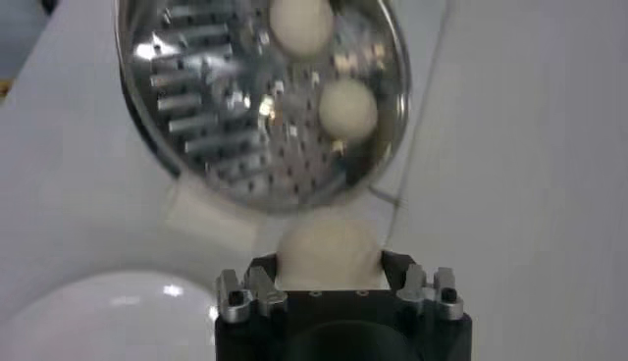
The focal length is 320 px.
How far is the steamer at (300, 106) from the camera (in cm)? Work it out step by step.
Actual size ≈ 30.7 cm
Edge pixels: (129, 106), (408, 106)
Apparent size = 408 - 129 = 279 px
Depth = focal length · actual size / apparent size = 320 · 30.7 / 279 = 35.2 cm
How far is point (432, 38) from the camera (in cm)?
71.1
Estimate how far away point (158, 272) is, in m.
0.429
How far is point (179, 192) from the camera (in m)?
0.278
